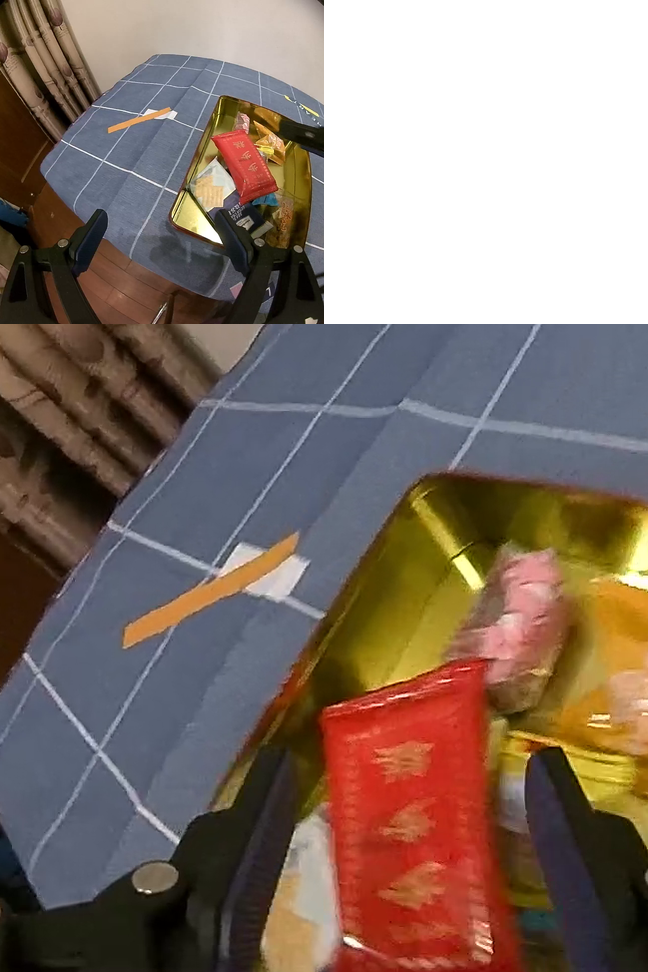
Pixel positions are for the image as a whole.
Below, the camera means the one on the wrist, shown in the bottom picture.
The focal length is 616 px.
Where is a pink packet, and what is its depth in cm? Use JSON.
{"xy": [525, 622], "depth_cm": 19.8}
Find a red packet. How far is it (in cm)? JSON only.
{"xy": [421, 837], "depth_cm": 16.4}
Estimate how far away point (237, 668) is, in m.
0.286
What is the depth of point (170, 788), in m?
0.269
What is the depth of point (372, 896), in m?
0.159
